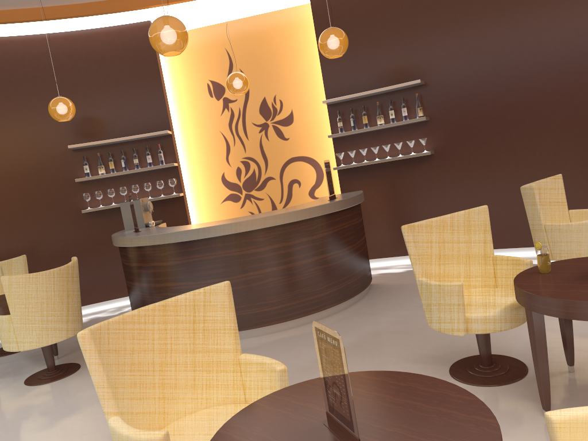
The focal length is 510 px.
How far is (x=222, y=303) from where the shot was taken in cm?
236

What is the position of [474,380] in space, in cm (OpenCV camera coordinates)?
(111, 99, 314)

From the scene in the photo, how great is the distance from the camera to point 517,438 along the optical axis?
249 cm

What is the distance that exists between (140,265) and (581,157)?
15.8 ft

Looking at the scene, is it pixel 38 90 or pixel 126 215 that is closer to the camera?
pixel 126 215

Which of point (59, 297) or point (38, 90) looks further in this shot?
point (38, 90)

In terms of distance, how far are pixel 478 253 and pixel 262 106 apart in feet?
16.1

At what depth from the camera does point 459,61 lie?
6.08 metres

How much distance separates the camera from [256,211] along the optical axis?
787 cm

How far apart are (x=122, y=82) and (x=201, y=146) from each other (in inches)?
58.4

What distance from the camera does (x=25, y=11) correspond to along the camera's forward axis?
6.34m

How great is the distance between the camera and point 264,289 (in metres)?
4.70

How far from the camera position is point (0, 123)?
663cm

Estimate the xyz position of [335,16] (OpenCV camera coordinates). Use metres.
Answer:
(0.53, -2.64, 6.58)

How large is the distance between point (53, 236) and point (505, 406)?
6.09 meters

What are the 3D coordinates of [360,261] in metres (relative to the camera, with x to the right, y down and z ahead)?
(0.71, 0.44, 5.42)

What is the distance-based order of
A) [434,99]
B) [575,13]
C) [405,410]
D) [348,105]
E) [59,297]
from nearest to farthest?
[405,410], [59,297], [575,13], [434,99], [348,105]

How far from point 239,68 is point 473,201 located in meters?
3.90

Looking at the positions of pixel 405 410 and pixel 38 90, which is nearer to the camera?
pixel 405 410

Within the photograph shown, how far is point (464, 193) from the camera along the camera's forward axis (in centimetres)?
631

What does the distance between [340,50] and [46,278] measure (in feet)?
11.1

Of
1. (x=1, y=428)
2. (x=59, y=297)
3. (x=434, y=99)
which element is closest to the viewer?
(x=1, y=428)

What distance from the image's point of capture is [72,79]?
6.88m
